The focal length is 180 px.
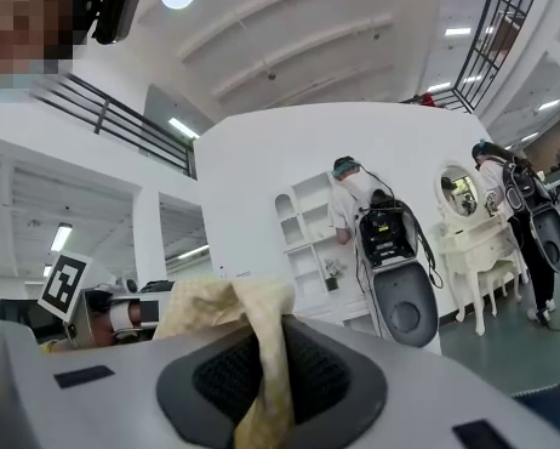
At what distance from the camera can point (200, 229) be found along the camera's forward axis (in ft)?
12.30

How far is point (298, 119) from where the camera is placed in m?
2.16

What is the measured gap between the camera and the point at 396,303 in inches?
34.13

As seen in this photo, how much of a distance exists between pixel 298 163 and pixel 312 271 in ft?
3.90

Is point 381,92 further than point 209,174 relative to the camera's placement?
Yes

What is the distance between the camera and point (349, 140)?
6.132ft

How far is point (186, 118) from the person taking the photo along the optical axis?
155.79 inches

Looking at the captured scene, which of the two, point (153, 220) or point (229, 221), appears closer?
point (153, 220)

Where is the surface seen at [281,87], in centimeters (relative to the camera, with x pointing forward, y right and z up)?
(439.1, 5.1, 377.1)

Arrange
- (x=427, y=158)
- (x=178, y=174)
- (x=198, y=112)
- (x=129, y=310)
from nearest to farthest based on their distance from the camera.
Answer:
(x=129, y=310), (x=427, y=158), (x=178, y=174), (x=198, y=112)

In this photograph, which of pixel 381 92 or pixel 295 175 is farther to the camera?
pixel 381 92

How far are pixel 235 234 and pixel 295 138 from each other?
4.479 ft

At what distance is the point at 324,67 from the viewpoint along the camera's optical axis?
13.224ft

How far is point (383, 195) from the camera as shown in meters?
0.88

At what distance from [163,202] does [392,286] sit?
8.168 ft

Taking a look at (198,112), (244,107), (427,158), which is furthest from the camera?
(244,107)

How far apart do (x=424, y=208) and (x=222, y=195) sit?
92.43 inches

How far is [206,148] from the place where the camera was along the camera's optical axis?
267.0 cm

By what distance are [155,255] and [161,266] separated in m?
0.12

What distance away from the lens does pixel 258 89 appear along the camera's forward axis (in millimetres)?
4272

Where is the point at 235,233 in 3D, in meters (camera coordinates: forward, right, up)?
(2.151, -0.529, -0.109)

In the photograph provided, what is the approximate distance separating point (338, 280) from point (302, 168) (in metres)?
1.26

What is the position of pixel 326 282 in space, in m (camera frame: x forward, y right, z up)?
(1.699, 0.452, -0.558)
